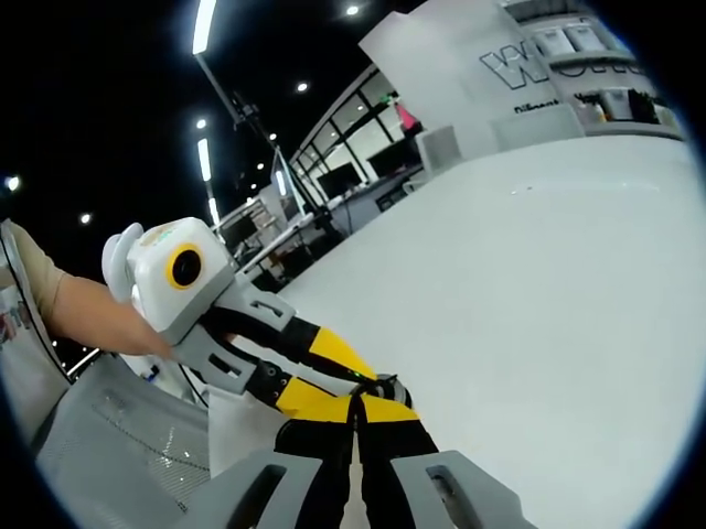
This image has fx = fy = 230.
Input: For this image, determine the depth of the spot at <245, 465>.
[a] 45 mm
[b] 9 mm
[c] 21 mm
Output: [a] 45 mm
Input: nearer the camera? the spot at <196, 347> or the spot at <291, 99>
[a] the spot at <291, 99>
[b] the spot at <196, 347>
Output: [b] the spot at <196, 347>
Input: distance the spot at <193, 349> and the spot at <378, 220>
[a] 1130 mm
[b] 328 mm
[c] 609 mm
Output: [c] 609 mm
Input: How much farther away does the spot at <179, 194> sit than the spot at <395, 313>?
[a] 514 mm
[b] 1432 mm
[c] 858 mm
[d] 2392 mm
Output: [d] 2392 mm
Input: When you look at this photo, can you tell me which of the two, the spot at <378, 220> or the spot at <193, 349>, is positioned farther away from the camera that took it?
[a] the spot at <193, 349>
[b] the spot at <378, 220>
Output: [b] the spot at <378, 220>
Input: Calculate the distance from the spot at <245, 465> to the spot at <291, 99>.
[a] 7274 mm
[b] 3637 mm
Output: [b] 3637 mm
